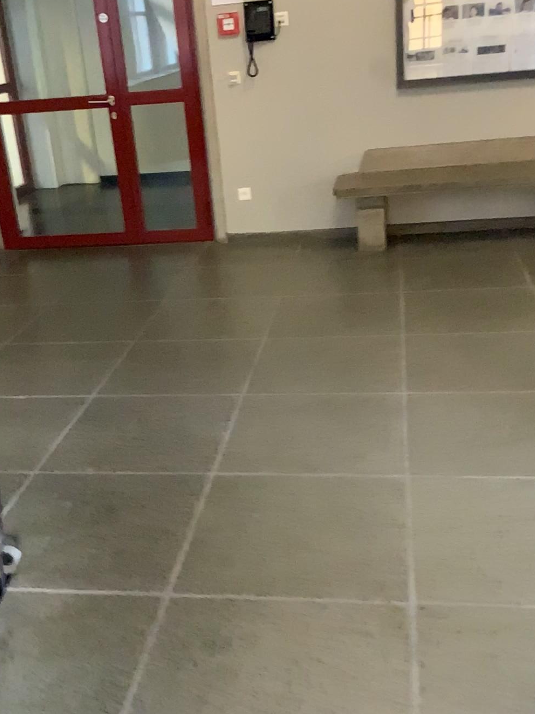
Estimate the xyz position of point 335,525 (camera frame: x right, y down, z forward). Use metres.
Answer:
(0.21, 0.53, 2.77)

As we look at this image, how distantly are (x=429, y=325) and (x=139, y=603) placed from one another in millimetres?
2287

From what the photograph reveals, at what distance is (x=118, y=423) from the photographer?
3.56m

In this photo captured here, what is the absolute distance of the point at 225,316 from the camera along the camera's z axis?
4654mm

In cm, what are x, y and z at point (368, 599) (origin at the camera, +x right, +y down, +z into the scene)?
(28, 66, 242)

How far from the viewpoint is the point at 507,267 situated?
492 centimetres

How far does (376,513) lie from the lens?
2.82m

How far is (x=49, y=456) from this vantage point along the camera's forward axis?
333 cm

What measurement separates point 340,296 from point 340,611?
2607 mm

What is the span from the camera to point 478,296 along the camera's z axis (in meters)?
4.56

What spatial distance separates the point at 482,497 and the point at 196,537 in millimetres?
932

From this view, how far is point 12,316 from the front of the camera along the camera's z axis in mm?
4914

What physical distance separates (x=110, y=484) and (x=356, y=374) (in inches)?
48.8

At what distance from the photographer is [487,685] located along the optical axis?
82.7 inches

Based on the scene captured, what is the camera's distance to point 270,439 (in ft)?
10.9

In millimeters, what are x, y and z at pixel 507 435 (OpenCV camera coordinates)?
(875, 285, 3221)
